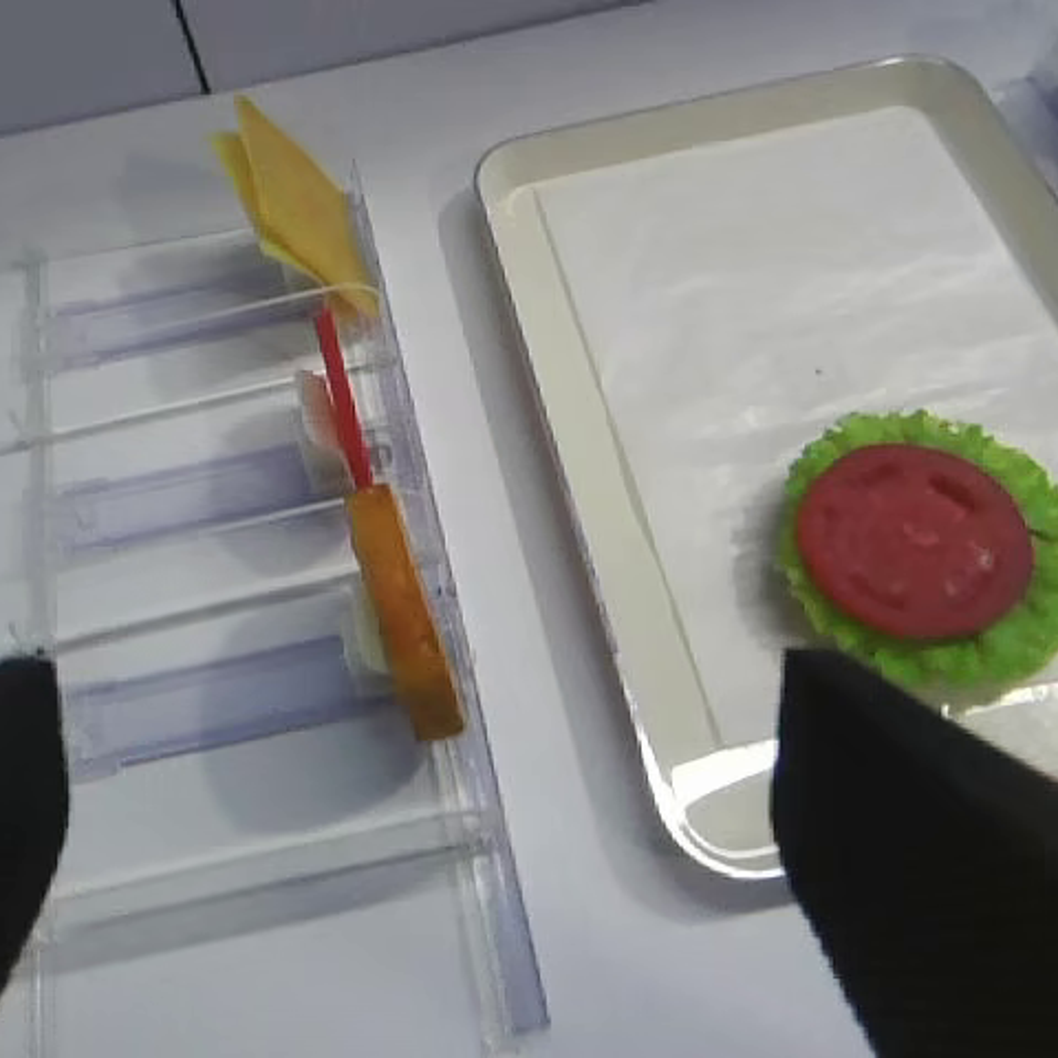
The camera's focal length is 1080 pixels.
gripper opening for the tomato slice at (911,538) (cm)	8.5
